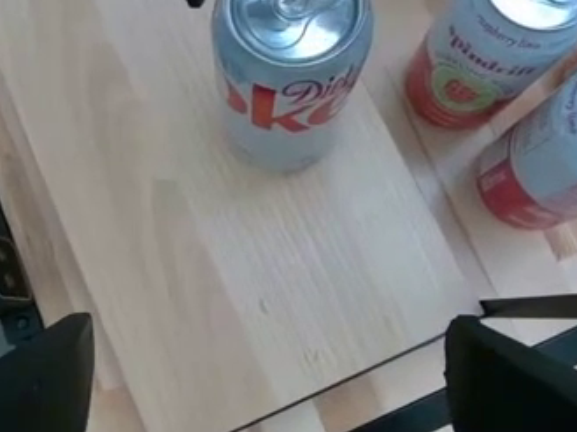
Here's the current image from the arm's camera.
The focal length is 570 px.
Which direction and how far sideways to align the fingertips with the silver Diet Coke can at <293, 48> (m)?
0.017m right
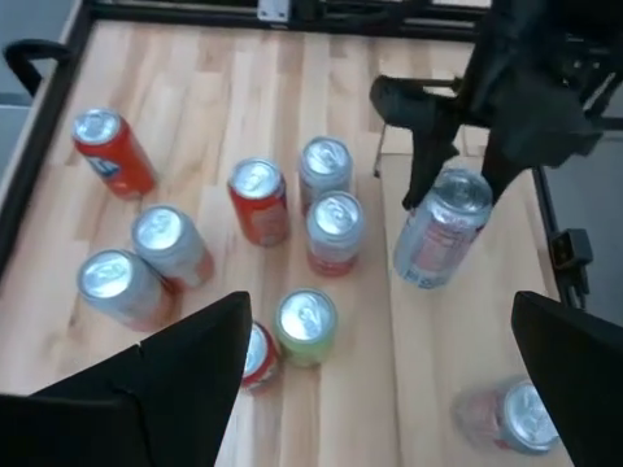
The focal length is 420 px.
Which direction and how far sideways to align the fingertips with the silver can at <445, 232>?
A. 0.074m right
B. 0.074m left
A
